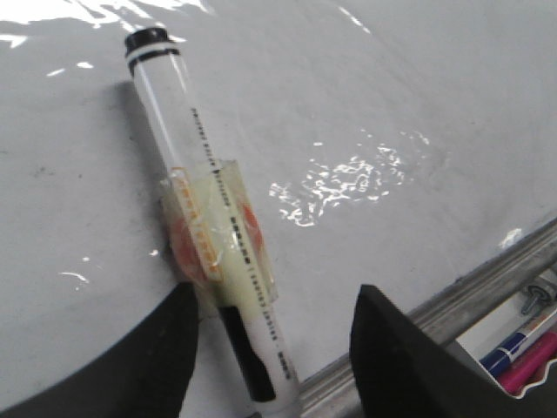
Is a grey rail in the frame? Yes.
